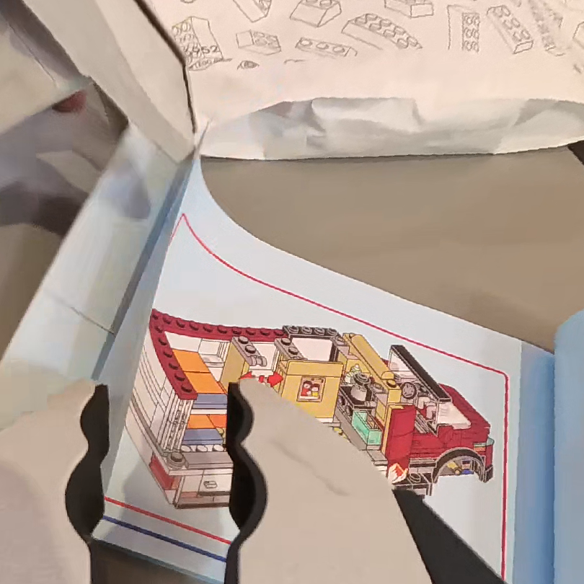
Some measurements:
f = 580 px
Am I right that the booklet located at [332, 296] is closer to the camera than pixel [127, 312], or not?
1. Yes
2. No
2. No
